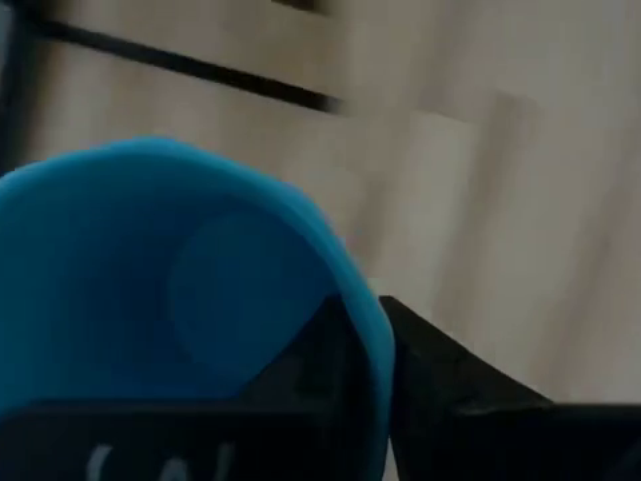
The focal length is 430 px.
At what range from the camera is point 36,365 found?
105 mm

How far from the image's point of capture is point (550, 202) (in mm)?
276

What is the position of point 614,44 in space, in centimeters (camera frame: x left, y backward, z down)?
(-18.6, -26.8, -12.4)

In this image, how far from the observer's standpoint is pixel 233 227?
14.5 centimetres

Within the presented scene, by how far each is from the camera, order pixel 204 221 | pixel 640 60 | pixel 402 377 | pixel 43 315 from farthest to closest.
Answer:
pixel 640 60 → pixel 204 221 → pixel 43 315 → pixel 402 377

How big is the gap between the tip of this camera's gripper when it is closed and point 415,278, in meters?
0.181

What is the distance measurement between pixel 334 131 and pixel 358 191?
0.042 m

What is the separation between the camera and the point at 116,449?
35 millimetres

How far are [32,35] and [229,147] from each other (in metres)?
0.146

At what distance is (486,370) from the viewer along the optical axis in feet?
0.220

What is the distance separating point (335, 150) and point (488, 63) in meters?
0.111

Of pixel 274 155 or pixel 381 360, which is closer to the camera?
pixel 381 360

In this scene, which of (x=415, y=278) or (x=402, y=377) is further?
(x=415, y=278)

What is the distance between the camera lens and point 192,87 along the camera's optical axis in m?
0.281

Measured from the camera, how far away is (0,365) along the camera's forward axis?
3.81 inches

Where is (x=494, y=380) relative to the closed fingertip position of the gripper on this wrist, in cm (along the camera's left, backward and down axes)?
(-1.4, 4.5, 0.1)

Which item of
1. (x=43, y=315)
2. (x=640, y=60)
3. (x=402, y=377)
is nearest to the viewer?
(x=402, y=377)

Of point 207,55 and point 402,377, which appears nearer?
point 402,377

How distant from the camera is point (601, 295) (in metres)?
0.279

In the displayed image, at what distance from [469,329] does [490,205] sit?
0.271 ft

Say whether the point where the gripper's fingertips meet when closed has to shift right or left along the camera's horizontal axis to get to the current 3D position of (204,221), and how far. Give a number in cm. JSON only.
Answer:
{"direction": "left", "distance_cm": 5.0}

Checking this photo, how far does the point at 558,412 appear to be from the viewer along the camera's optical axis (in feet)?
0.116

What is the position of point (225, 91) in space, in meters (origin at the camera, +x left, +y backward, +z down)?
(0.061, -0.280, -0.096)

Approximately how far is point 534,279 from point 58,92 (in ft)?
1.099

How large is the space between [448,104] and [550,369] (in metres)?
0.187

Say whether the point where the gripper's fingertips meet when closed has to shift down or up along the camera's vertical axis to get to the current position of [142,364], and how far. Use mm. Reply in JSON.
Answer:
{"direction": "down", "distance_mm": 19}

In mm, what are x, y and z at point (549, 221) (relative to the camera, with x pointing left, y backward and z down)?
(-149, -277, -13)
